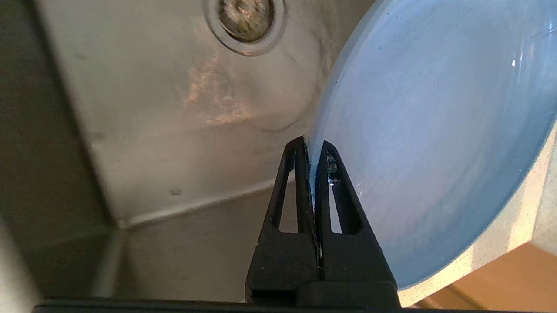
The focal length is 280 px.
What depth does the camera see pixel column 229, row 72 at in mm? Reply in plain English.
Roughly 407 mm.
Pixel column 87, row 89 to pixel column 203, row 177, how far in mm? Reply in plain English.
Best guess: 186 mm.
Compute the norm of the vector from pixel column 247, row 138 to pixel column 320, row 71. I need it in mm. Reply in plain English.
About 167 mm.
I need to know which is nearer the camera, pixel column 87, row 89 or pixel column 255, row 139. Reply in plain English.
Pixel column 87, row 89 is closer.
For this image, is the camera closer to pixel column 182, row 94 or not, when compared with pixel column 247, row 138? Answer yes or no.
yes
Measure pixel column 182, row 94 to pixel column 255, row 139, straight line. I need it in mm. Reply in plain English.
I get 128 mm.
Depth to pixel column 203, row 177, please. I need it in mm. Reply in plain English.
432 mm.
From this vantage point, how far off is pixel column 320, row 71 in mm? Reply in plain English.
Pixel column 320, row 71 sits about 471 mm away.
